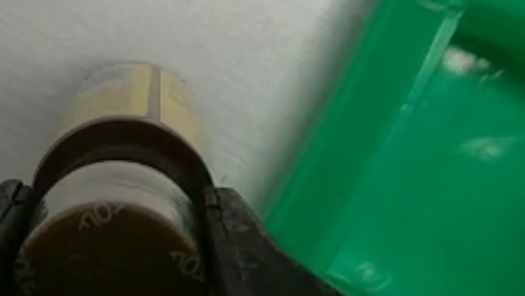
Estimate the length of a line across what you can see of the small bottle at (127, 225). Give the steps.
Physical size: about 2.3 cm
Edges: (31, 224), (196, 227)
Apparent size = sqrt((196 - 31)^2 + (227 - 224)^2) = 165 px
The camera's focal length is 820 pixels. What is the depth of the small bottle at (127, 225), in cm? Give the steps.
Distance = focal length * physical size / apparent size = 820 * 2.3 / 165 = 11.4 cm
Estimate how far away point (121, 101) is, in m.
0.172
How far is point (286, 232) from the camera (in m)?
0.254
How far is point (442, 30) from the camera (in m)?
0.238
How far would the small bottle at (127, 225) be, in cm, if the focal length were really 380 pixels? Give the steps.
Distance = focal length * physical size / apparent size = 380 * 2.3 / 165 = 5.3 cm
